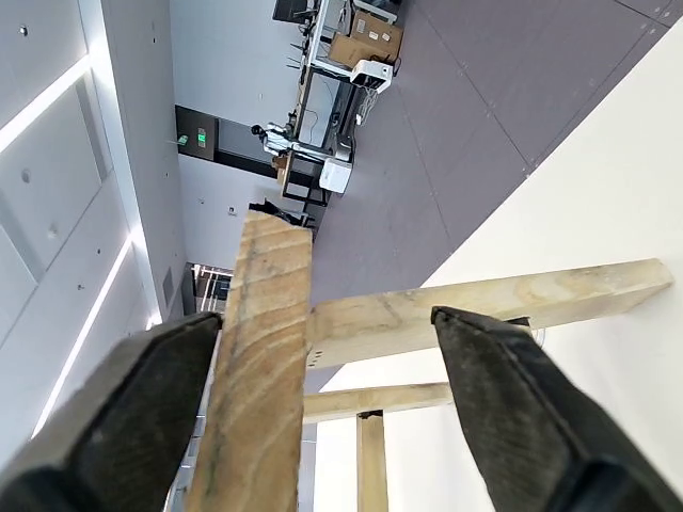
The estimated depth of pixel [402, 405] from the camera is 24 cm.
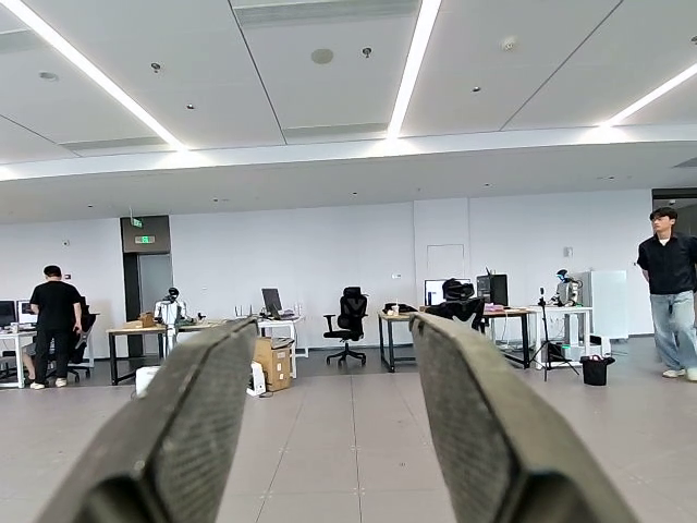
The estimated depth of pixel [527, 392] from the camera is 6 cm.
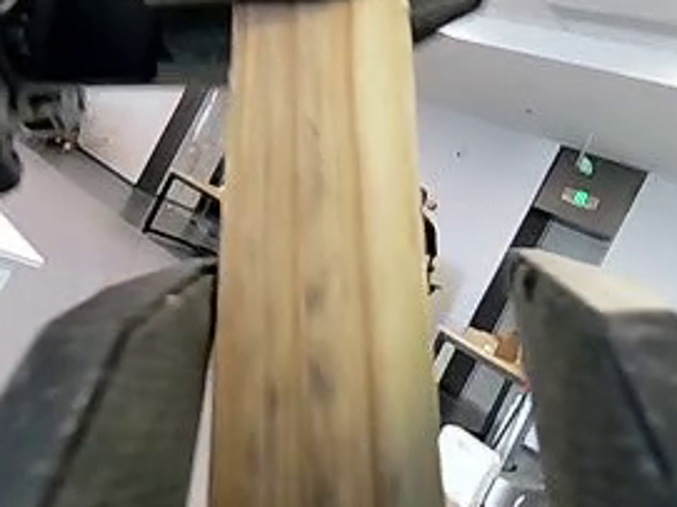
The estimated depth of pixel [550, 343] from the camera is 9 cm.
